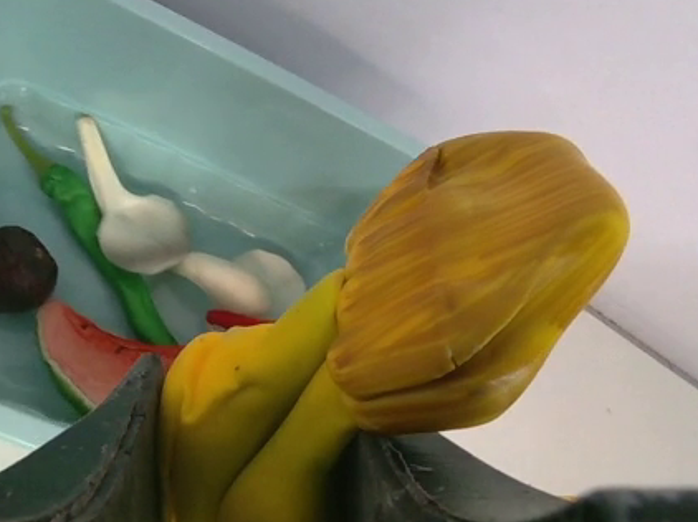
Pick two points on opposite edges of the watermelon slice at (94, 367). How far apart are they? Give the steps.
Physical size ≈ 5.0 cm
Opposite edges: (79, 410), (108, 332)
Size in pixels = sqrt((108 - 79)^2 + (410 - 332)^2) = 83 px
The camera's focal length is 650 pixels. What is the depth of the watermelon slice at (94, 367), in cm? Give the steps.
Depth = focal length * physical size / size in pixels = 650 * 5.0 / 83 = 39.2 cm
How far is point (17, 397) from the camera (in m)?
0.38
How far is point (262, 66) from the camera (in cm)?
33.0
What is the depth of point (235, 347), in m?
0.11
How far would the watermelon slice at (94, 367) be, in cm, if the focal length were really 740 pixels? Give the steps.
Depth = focal length * physical size / size in pixels = 740 * 5.0 / 83 = 44.6 cm
